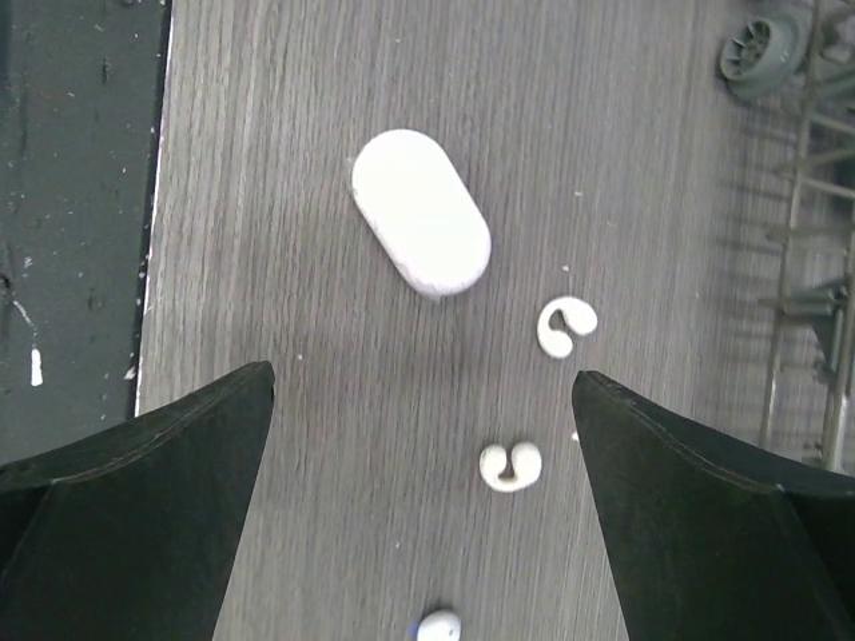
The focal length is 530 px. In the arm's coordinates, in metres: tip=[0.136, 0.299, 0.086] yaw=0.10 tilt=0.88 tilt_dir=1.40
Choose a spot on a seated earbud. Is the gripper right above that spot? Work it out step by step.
Seated earbud: at (527, 461)
Spot straight below the gripper: (370, 356)
Error right in the picture ≈ 0.068 m
Error up in the picture ≈ -0.047 m
Picture right, in the arm's axes = (cos(yaw), sin(yaw)) = (cos(0.10), sin(0.10)) = (0.995, 0.100)
Picture up, in the arm's axes = (-sin(yaw), cos(yaw)) = (-0.100, 0.995)
Move = error right × picture right + error up × picture up = 0.068 × (0.995, 0.100) + (-0.047) × (-0.100, 0.995) = (0.072, -0.040) m
New position = tip + move = (0.136, 0.299) + (0.072, -0.040) = (0.208, 0.259) m
Length of the move = √(0.072² + (-0.040)²) = 0.082 m
Lined up (within 0.02 m)? 0.082 ≥ 0.02, so no
